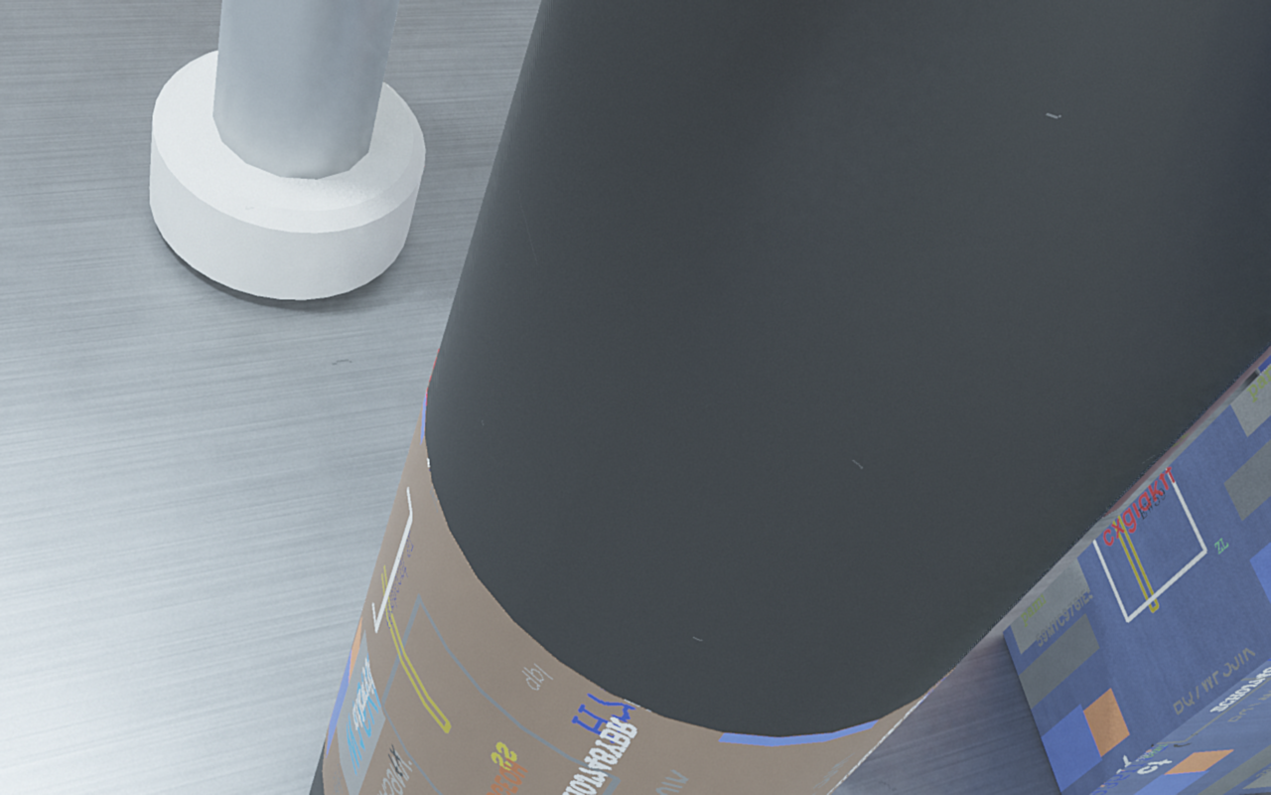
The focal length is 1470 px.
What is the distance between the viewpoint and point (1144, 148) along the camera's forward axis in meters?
0.12

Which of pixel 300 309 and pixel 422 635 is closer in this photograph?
pixel 422 635

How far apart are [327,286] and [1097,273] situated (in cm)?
30.3

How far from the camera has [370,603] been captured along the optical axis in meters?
0.24

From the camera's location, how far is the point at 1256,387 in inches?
12.54

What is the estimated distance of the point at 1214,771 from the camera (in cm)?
37.5

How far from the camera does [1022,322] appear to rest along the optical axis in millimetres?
127

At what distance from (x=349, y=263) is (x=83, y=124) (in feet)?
0.31

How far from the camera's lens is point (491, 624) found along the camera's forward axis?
192mm

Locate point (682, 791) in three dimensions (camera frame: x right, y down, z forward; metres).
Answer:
(0.006, 0.054, 0.201)

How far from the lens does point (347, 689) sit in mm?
261

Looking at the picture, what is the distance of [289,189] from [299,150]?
0.01 m

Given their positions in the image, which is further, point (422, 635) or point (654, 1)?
point (422, 635)

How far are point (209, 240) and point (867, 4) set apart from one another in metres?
0.30

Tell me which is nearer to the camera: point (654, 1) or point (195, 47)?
point (654, 1)

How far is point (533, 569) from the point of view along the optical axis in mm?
178

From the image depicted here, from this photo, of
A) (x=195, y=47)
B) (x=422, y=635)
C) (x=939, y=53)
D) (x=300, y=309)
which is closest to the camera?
(x=939, y=53)

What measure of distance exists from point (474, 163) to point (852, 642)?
31.7cm

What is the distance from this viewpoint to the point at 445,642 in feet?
0.67

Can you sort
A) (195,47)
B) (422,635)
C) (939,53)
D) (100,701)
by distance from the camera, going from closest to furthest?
(939,53)
(422,635)
(100,701)
(195,47)

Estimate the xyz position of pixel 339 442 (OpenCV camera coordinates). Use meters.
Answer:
(-0.077, 0.012, 0.383)

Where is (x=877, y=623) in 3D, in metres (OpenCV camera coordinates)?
(0.027, 0.025, 0.166)

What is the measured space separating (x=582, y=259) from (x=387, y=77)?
346 mm
